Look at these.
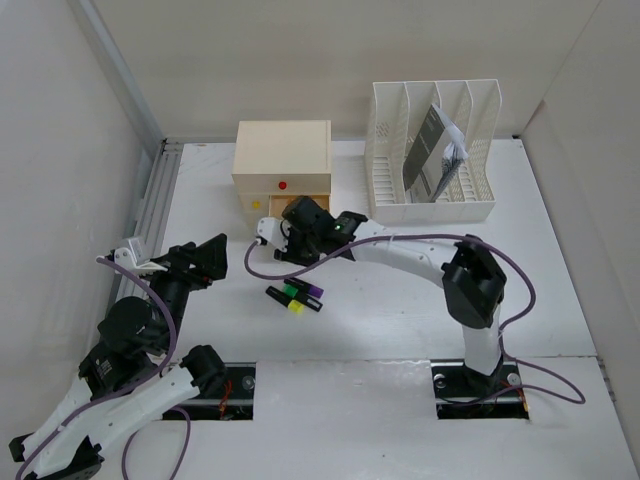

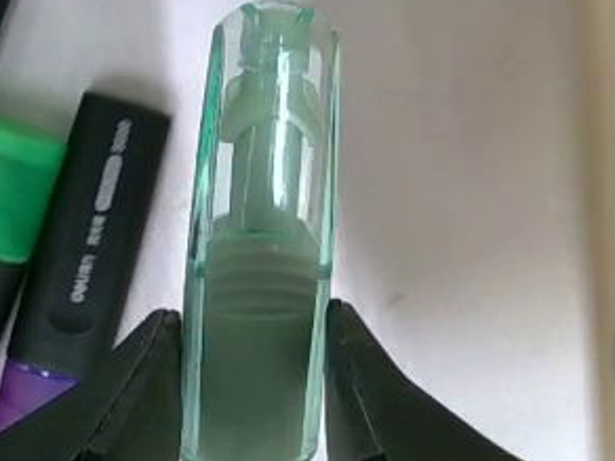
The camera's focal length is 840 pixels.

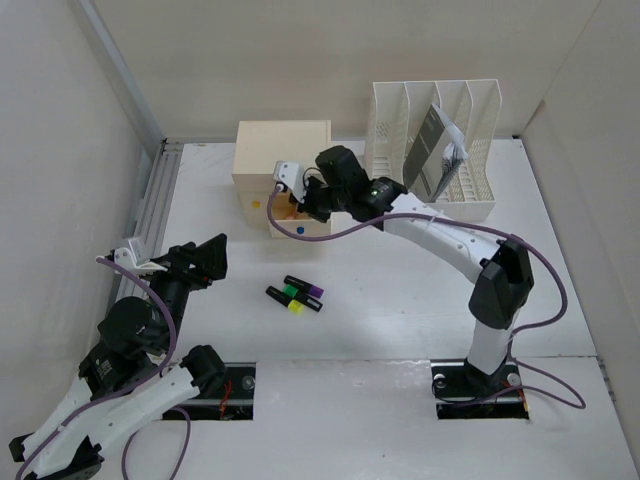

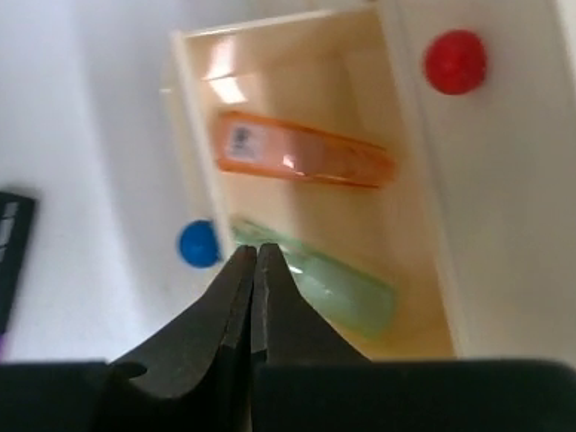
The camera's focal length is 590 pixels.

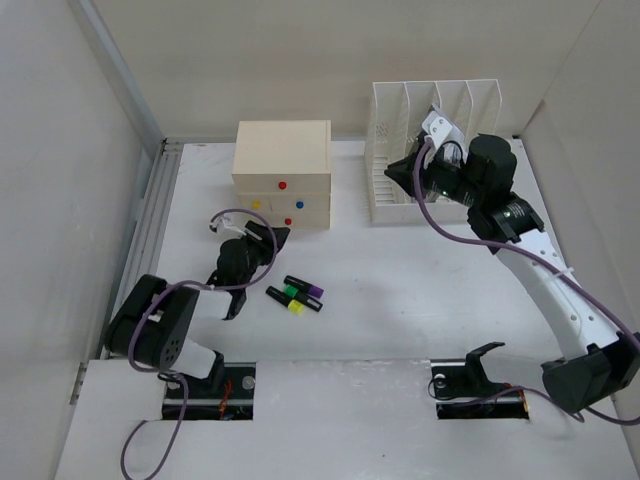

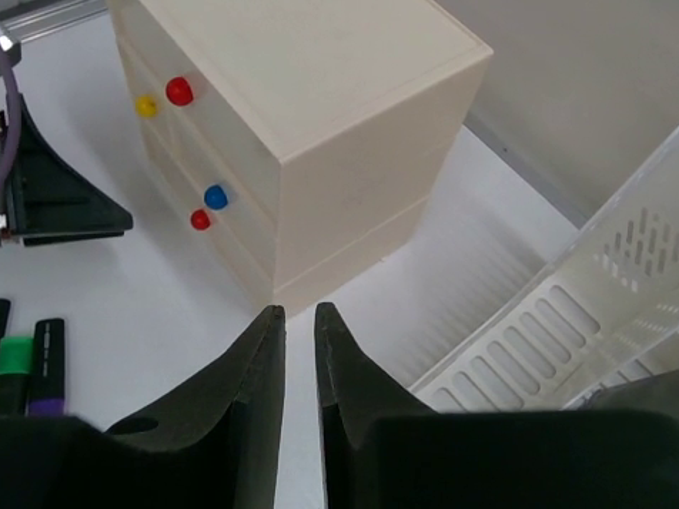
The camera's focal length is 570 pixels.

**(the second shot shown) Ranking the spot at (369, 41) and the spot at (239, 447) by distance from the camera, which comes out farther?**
The spot at (369, 41), I'd say.

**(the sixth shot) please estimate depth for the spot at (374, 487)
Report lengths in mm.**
About 37 mm from the camera.

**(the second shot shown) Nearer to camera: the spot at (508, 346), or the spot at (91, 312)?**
The spot at (91, 312), I think.

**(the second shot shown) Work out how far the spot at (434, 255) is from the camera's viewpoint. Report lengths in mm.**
Looks like 247 mm.

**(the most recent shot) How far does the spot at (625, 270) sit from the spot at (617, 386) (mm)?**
Around 101 mm, point to point.

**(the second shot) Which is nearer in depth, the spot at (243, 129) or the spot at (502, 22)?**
It's the spot at (243, 129).

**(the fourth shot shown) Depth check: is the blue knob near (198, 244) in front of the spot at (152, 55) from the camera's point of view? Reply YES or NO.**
YES

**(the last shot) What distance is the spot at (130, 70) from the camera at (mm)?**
459 mm.

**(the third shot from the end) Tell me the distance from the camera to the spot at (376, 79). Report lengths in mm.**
About 273 mm.

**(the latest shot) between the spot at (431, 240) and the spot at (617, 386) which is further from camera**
That's the spot at (431, 240).

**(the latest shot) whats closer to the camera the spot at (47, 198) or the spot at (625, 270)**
That would be the spot at (47, 198).

